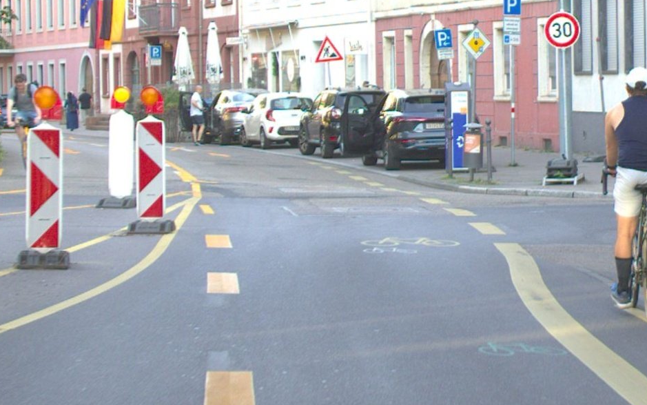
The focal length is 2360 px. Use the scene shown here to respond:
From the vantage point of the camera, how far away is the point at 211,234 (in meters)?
23.8

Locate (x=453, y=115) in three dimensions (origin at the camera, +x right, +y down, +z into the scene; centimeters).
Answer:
(258, -171, 4670)

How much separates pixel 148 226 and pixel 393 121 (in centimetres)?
2526

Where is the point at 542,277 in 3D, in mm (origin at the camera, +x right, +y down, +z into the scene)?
(1772, 601, 19066)

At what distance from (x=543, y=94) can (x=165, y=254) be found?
35.0m

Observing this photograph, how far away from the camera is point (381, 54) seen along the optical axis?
7083cm

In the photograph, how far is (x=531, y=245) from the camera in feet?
75.0

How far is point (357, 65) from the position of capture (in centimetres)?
7301

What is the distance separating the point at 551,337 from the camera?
47.9 feet

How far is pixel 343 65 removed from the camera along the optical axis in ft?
248

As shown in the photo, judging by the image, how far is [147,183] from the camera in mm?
30331

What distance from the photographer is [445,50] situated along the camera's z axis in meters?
63.6

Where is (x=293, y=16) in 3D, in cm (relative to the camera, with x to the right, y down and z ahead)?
(-100, -618, 7929)

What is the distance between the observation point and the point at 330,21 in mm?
75681
